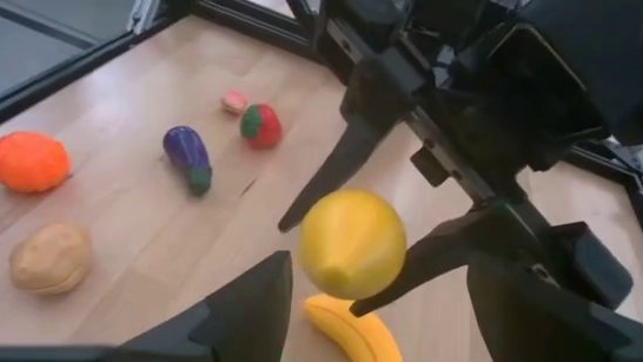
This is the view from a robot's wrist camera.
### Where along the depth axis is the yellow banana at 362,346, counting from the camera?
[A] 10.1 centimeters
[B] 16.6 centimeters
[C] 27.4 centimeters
[C] 27.4 centimeters

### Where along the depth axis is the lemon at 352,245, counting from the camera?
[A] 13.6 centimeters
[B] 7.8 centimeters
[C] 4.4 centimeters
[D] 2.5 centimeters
[A] 13.6 centimeters

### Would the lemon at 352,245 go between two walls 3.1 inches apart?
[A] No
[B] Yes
[B] Yes

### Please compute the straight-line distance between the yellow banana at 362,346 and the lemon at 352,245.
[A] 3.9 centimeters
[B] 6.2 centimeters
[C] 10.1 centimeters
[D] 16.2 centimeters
[D] 16.2 centimeters

